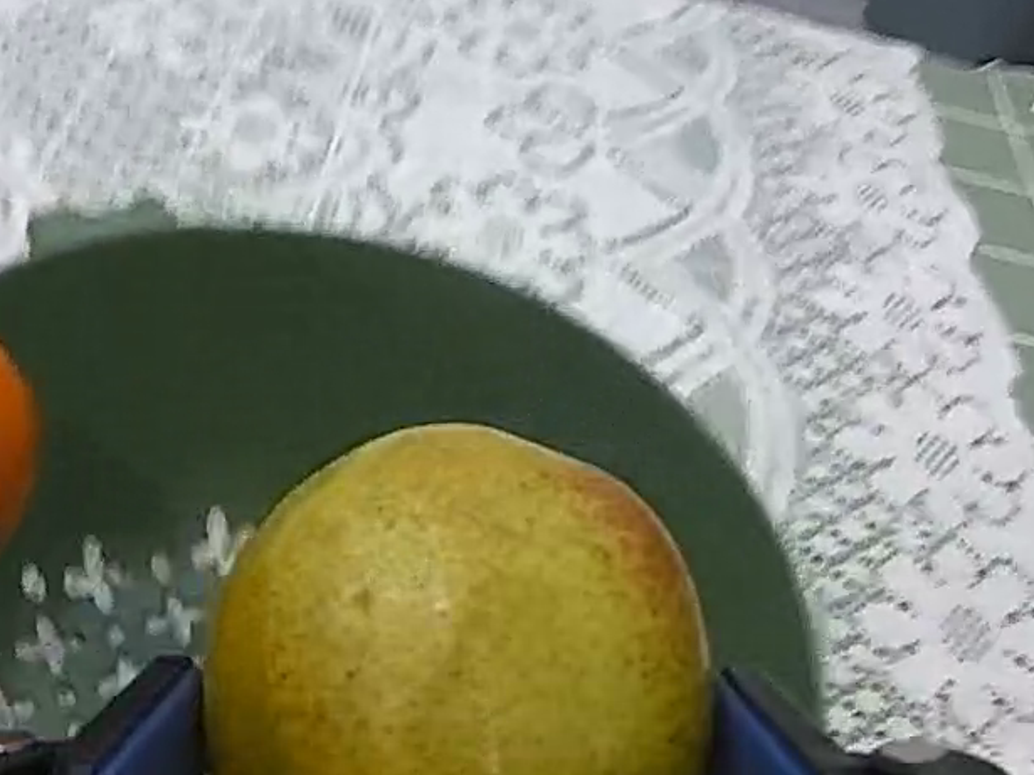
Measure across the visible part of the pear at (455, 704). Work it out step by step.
Actual span ~ 5.2 cm
Opposite edges: (205, 704), (708, 704)
Span in pixels = 708 - 205 = 503 px
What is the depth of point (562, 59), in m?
0.505
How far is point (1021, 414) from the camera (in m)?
0.394
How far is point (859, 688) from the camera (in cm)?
31.0
